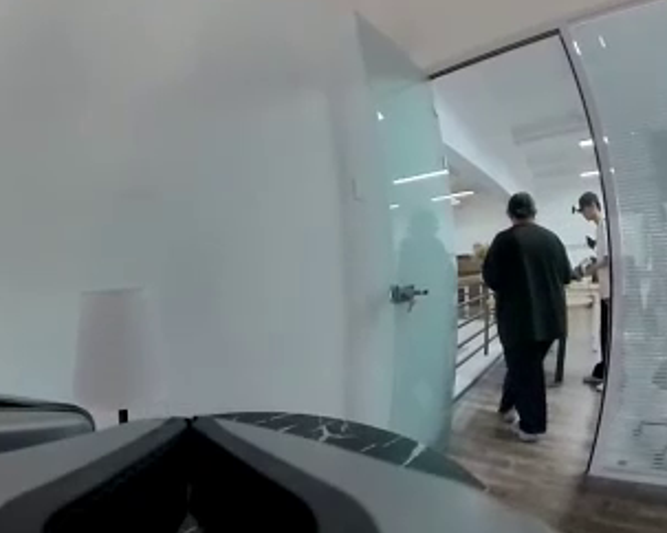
Depth-wise, which is further back, the point at (203,177) or the point at (406,397)?
Answer:
point at (406,397)
Could you estimate how far the point at (276,276) is from the camera (inches)? Roughly is fine. Just the number.
Answer:
42
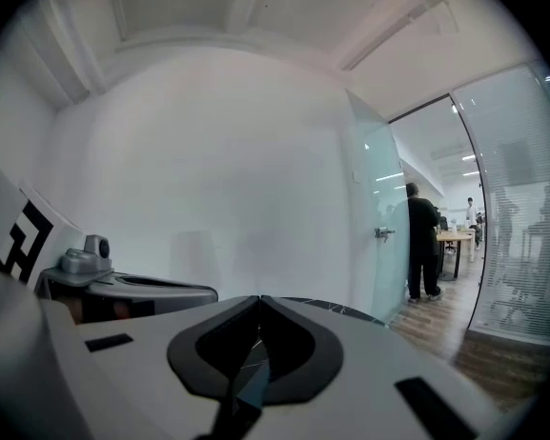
Depth-wise, which is further back, the point at (338,186) or the point at (356,116)?
Answer:
point at (356,116)
Could you estimate how far the point at (194,102) is from the camera (inches)? Roughly is fine. Just the number.
Answer:
24
